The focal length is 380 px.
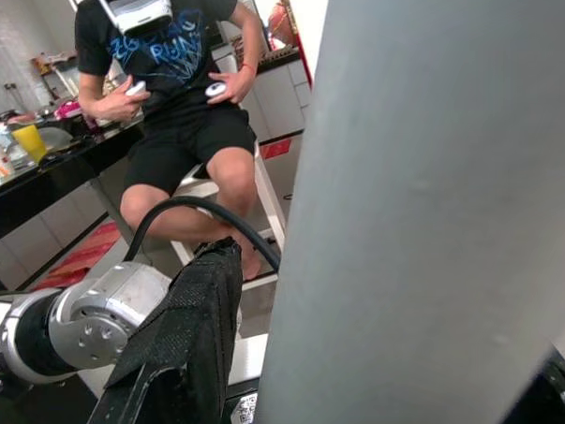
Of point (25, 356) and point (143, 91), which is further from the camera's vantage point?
point (143, 91)

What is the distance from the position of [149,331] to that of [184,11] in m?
1.21

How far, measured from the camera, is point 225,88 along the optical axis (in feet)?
3.85

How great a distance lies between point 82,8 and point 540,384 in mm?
1321

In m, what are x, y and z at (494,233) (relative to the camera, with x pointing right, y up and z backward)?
(0.023, -0.002, -0.041)

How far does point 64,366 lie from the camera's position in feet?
0.83

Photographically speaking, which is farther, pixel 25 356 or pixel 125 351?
pixel 25 356

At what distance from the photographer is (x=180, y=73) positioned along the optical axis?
3.732 ft

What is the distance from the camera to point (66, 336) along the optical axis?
24.0cm

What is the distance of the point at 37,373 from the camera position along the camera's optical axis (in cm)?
25.7

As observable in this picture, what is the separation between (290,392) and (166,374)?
2.0 cm

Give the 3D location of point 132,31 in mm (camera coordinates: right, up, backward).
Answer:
(-428, 517, -1078)

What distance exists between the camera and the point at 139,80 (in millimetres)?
1133

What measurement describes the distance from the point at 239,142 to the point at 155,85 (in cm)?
31.3

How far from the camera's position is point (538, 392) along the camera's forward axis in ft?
0.20

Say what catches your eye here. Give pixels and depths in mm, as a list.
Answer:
- seated person (180,93): 1161 mm

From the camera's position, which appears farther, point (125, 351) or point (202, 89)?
point (202, 89)

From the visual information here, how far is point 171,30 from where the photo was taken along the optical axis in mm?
1092
